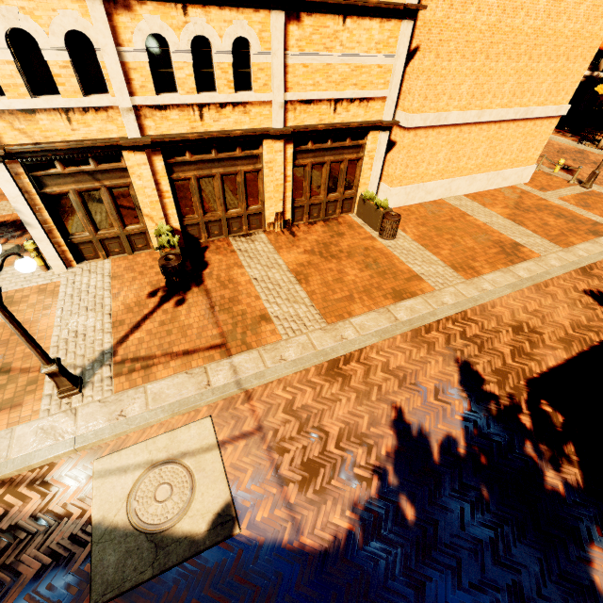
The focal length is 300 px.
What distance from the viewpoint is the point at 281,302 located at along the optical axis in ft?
27.5

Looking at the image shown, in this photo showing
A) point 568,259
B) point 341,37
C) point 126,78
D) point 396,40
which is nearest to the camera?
point 126,78

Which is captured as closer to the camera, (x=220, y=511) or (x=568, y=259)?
(x=220, y=511)

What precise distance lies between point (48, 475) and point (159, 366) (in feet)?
8.15

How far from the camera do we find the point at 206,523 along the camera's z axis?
4.77 m

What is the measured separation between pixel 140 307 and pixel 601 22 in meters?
19.7

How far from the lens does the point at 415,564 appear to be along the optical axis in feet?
14.9

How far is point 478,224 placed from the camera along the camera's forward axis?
1235 cm

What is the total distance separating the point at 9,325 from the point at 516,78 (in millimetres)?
17226

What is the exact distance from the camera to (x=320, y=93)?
8.88 m

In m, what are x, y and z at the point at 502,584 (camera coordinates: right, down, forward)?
(2.95, 4.15, 4.42)

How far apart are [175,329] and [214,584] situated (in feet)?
16.5

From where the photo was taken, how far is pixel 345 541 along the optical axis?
4703mm

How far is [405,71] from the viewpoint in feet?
34.1

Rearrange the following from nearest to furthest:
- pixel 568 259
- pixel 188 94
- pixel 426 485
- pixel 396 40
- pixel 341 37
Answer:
pixel 426 485 → pixel 188 94 → pixel 341 37 → pixel 396 40 → pixel 568 259

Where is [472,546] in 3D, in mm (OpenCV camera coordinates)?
(2681, 3848, 4727)

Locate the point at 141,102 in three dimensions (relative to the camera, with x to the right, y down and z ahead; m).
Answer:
(-3.86, -4.81, 7.28)

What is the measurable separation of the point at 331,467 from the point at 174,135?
8.68 m

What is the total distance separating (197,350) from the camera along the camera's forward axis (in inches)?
279

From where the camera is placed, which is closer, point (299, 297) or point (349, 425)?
point (349, 425)

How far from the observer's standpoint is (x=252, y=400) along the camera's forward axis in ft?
20.8

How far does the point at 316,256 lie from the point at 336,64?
18.1ft

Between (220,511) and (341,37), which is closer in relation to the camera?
(220,511)
